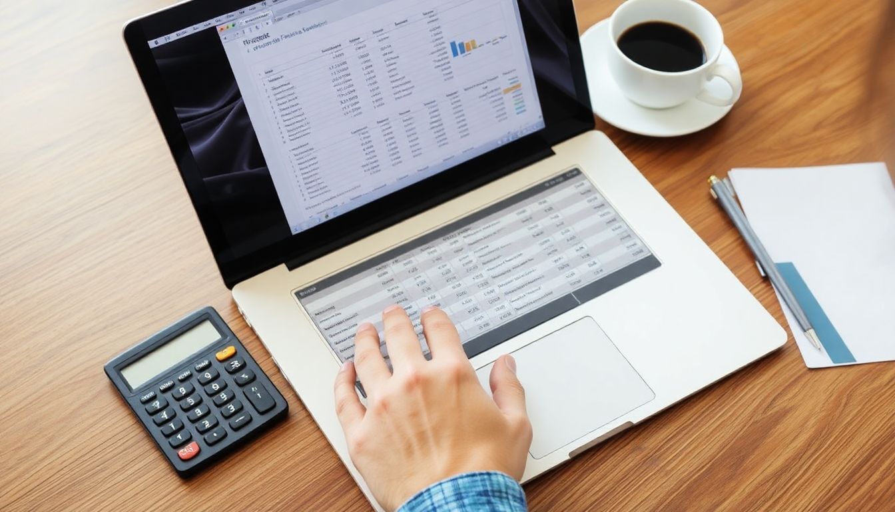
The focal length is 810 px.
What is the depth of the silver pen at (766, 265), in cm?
79.1
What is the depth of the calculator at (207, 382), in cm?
70.4
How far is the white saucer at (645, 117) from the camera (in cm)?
89.1
